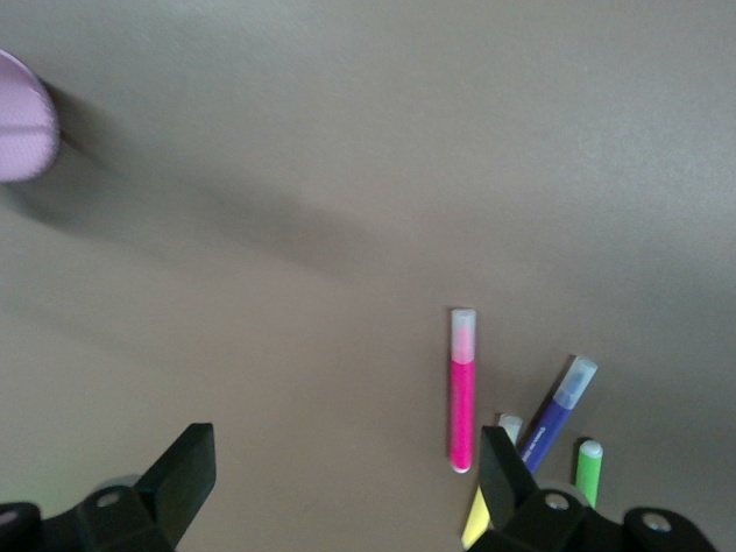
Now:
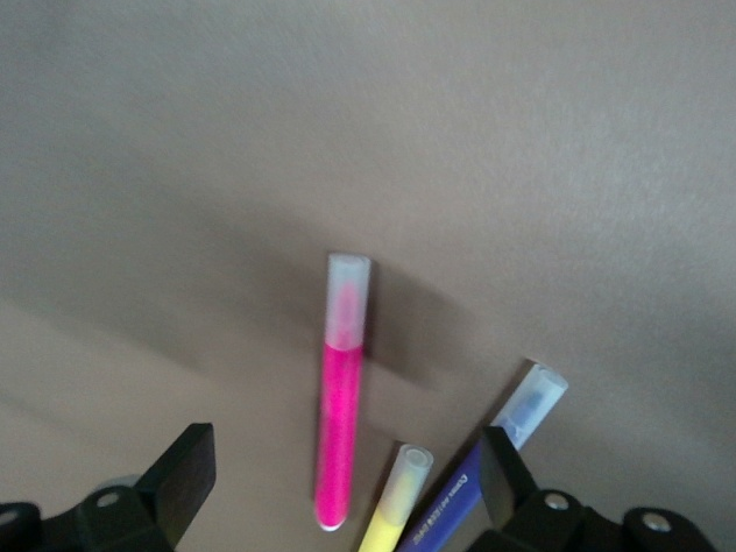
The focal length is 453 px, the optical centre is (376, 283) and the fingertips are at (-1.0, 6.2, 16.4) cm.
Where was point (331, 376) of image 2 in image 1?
[458, 378]
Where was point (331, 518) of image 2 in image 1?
[462, 464]
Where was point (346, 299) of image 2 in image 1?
[463, 335]
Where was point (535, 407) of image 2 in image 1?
[579, 381]
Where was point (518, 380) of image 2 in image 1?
[567, 367]
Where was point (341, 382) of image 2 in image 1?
[464, 381]
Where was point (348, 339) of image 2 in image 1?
[466, 357]
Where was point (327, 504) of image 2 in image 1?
[459, 456]
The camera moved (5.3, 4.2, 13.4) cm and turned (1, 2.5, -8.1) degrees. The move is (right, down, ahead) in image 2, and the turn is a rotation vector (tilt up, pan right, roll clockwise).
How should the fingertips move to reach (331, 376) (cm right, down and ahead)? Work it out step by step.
Match in image 1: (458, 378)
Lens distortion: small
With the camera's turn undone = (458, 378) rotated by (-1, -2.5, 8.1) degrees = (423, 395)
Shift in x = 423 - 331 = 92 px
Pixels from centre = 423 - 376 = 47 px
Depth = (focal length × move right - pixels from centre × move ahead) / shift = (453 × 5.3 - 47 × 13.4) / 92 = (2400.9 - 629.8) / 92 = 1771.1 / 92 = 19.3 cm
Right of the camera = (x - centre x) × depth / focal length = (331 - 376) × 19.3 / 453 = -1.9 cm
Down from the camera = (y - centre y) × depth / focal length = (376 - 283) × 19.3 / 453 = 4.0 cm
From the fingertips = (right, down, depth) - fingertips = (-1.9, 4.0, 19.3) - (-1.0, 6.2, 16.4) = (-0.9, -2.2, 2.9) cm
Would the fingertips close on that exact spot? no
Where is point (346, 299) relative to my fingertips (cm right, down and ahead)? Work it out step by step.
Match in image 1: (463, 335)
Lens distortion: small
With the camera's turn undone = (463, 335) rotated by (-1, -2.5, 8.1) degrees = (434, 353)
Shift in x = 434 - 346 = 88 px
Pixels from centre = 434 - 376 = 58 px
Depth = (focal length × move right - pixels from centre × move ahead) / shift = (453 × 5.3 - 58 × 13.4) / 88 = (2400.9 - 777.2) / 88 = 1623.7 / 88 = 18.5 cm
Right of the camera = (x - centre x) × depth / focal length = (346 - 376) × 18.5 / 453 = -1.2 cm
Down from the camera = (y - centre y) × depth / focal length = (299 - 283) × 18.5 / 453 = 0.7 cm
From the fingertips = (right, down, depth) - fingertips = (-1.2, 0.7, 18.5) - (-1.0, 6.2, 16.4) = (-0.2, -5.5, 2.1) cm
Would the fingertips close on that exact spot? no
